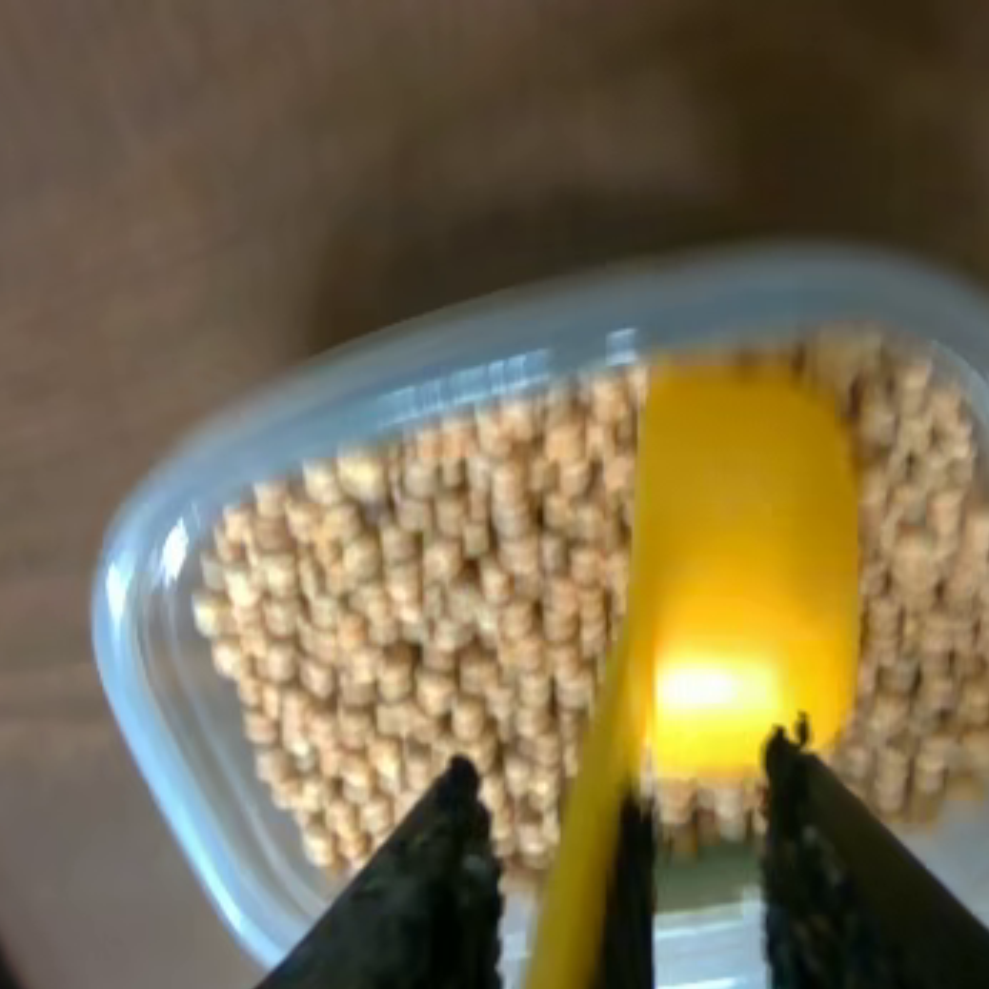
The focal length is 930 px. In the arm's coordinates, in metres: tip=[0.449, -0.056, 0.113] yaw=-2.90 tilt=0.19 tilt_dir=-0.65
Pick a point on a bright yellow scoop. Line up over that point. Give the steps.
Bright yellow scoop: at (736, 655)
Where the gripper would land: (666, 515)
Offset right in the picture ~ 0.015 m
Offset up in the picture ~ 0.005 m, after correcting for the viewing angle (in raw pixels, the point is below the landing spot)
Picture right, in the arm's axes = (cos(yaw), sin(yaw)) = (cos(-2.90), sin(-2.90)) = (-0.971, -0.239)
Picture up, in the arm's axes = (-sin(yaw), cos(yaw)) = (0.239, -0.971)
Move = offset right * picture right + offset up * picture up = 0.015 * (-0.971, -0.239) + 0.005 * (0.239, -0.971) = (-0.013, -0.008) m
Target = tip + move = (0.449, -0.056) + (-0.013, -0.008) = (0.436, -0.064) m
Length of the move = sqrt((-0.013)**2 + (-0.008)**2) = 0.015 m
Already lined up (within 0.02 m)? 0.015 < 0.02, so yes
